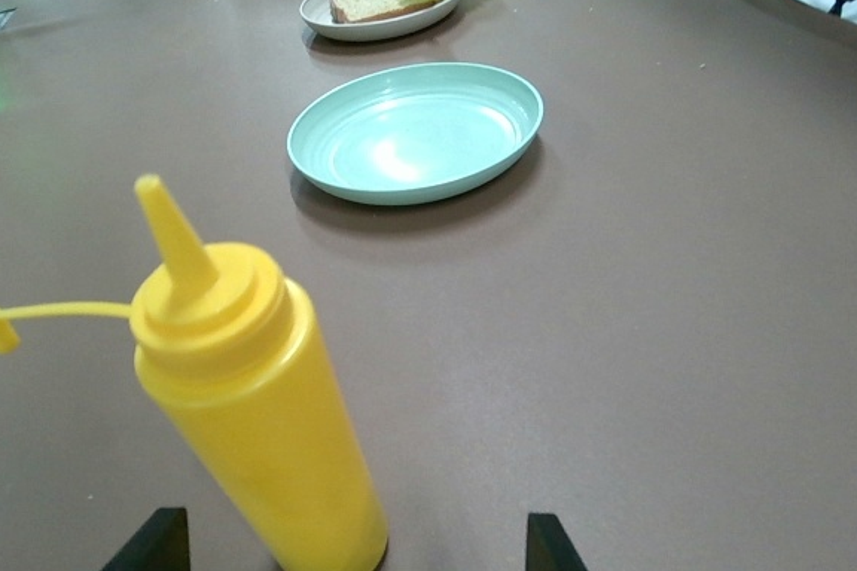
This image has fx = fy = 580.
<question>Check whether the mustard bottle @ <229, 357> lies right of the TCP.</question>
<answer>no</answer>
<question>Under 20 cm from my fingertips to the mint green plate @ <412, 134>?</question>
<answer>no</answer>
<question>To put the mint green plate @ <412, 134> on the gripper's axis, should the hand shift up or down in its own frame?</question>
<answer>up</answer>
